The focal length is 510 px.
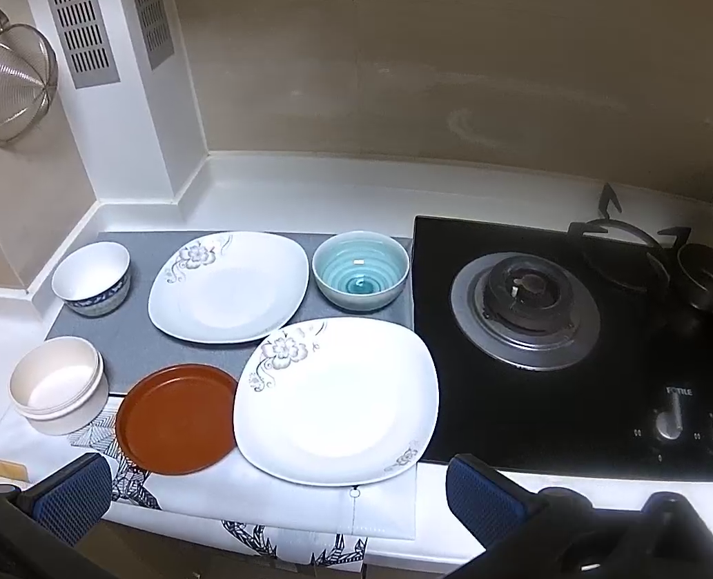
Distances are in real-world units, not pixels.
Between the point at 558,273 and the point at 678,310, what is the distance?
0.213 meters

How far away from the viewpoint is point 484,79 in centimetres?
71.7

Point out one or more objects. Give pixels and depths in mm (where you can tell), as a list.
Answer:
- brown round plate [177,419]: 539 mm
- gas hob [529,308]: 613 mm
- cream bowl [60,382]: 564 mm
- blue band [101,297]
- teal bowl [360,270]: 694 mm

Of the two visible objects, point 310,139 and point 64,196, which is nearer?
point 64,196

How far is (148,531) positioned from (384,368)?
0.316 m

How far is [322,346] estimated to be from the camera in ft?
2.003

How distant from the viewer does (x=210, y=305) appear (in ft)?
2.142

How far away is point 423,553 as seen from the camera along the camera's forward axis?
1.442ft

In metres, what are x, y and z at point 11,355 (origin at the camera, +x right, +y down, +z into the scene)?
(-0.484, 0.085, 0.607)

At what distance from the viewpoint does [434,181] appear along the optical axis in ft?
2.746

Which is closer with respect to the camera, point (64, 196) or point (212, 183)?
point (64, 196)

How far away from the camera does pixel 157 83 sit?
2.206 feet

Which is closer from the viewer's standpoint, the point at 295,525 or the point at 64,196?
the point at 295,525

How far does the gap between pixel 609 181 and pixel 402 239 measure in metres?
0.384

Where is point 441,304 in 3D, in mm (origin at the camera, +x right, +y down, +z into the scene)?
(110, 19, 665)

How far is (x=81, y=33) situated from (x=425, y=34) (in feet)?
1.580

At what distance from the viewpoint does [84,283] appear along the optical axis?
692 millimetres

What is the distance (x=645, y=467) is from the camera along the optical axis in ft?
1.607
